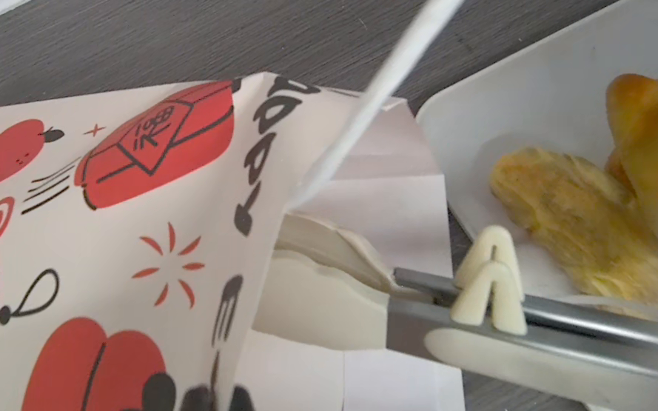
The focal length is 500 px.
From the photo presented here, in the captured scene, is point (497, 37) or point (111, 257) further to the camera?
point (497, 37)

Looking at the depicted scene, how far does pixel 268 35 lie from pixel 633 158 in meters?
0.234

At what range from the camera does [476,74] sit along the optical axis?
1.161 ft

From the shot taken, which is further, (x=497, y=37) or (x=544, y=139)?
(x=497, y=37)

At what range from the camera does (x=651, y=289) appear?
0.278 metres

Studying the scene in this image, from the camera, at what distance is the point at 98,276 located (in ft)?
0.414

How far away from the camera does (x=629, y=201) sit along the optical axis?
29.7 cm

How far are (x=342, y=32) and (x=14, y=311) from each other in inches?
11.94

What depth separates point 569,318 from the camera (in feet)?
0.530

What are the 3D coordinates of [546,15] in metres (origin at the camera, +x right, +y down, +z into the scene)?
(0.146, -0.126, 0.379)

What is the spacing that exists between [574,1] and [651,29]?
4.7cm

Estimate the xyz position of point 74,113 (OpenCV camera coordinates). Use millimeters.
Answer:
(-103, -34, 182)

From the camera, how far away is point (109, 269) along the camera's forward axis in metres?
0.126

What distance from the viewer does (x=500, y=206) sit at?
12.69 inches

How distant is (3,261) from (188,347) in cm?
8.6

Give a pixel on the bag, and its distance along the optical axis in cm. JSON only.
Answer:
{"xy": [22, 327], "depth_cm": 13.0}

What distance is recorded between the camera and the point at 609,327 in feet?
0.531

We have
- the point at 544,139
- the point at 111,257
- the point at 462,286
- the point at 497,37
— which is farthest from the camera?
the point at 497,37
